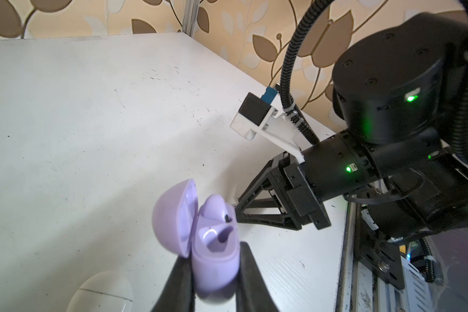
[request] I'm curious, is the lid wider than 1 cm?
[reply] yes
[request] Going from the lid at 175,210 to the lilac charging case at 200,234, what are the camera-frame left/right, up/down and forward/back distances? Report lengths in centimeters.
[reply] right 1 cm, then down 1 cm, then forward 0 cm
